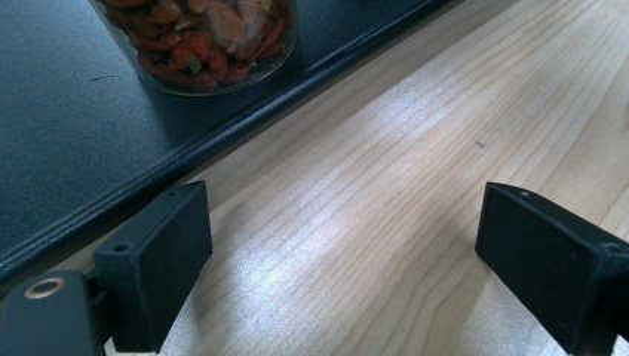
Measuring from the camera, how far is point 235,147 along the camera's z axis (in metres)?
0.116

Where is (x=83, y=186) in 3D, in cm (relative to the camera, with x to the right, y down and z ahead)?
(-7.2, 0.2, 9.9)

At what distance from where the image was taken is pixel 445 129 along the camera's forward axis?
0.401ft

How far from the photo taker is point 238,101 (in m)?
0.113

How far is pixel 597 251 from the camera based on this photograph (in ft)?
0.182

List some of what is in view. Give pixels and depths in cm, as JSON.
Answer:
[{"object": "black shelf", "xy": [91, 125], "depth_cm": 11.2}, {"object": "jar", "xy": [208, 45], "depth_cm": 9.8}]

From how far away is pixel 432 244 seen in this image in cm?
10.1

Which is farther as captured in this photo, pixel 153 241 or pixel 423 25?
pixel 423 25

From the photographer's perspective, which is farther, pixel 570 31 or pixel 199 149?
pixel 570 31

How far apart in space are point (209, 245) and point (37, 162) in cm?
6.6

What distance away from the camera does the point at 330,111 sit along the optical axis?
0.127 m

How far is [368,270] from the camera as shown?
0.098 m

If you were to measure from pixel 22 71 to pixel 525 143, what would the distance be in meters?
0.193

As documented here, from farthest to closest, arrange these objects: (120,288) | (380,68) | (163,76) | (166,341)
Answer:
(380,68) → (163,76) → (166,341) → (120,288)

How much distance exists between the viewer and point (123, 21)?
92mm

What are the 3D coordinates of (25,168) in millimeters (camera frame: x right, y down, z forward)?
(-93, -3, 103)

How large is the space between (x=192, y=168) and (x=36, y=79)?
3.12 inches

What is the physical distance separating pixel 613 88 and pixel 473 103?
0.059 meters
